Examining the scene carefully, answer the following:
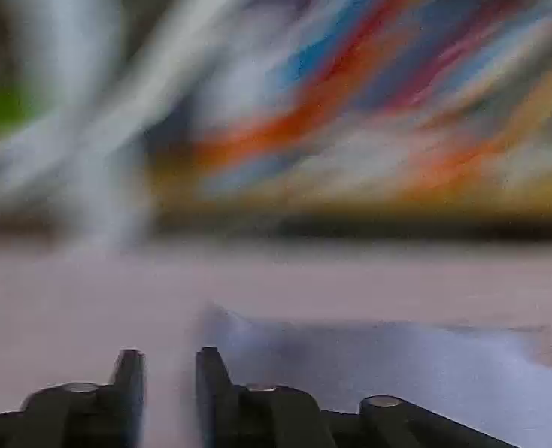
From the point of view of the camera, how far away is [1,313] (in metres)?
0.385

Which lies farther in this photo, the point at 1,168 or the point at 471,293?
the point at 1,168

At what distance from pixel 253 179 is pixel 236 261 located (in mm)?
75

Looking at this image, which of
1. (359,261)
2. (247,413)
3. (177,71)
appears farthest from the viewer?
(359,261)

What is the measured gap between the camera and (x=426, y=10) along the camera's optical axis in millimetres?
459

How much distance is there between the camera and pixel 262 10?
409mm

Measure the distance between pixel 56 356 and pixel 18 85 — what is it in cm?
32.2

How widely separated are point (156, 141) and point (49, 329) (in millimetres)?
210

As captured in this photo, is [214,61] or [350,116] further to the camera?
[350,116]

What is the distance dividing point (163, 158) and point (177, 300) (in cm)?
15.5

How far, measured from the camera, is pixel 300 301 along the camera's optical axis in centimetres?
40.5

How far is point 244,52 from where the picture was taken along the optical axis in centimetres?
42.2

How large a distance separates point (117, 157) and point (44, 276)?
113 millimetres

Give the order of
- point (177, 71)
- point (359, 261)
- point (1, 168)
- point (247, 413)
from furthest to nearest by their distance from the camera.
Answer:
point (1, 168) → point (359, 261) → point (177, 71) → point (247, 413)

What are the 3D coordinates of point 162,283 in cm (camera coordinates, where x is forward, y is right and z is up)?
(42.0, -8.6, -4.6)

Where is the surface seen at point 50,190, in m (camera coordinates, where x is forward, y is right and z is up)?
(0.523, -0.222, 0.034)

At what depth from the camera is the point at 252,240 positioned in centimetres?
46.9

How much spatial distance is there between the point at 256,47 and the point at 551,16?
0.962 feet

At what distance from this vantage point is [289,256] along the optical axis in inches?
17.77

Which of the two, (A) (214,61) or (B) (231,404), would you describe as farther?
(A) (214,61)

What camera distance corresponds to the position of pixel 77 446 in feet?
0.276

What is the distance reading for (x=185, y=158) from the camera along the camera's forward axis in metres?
0.498

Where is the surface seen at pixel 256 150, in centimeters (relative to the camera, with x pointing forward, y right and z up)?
(46.8, -1.6, 6.1)
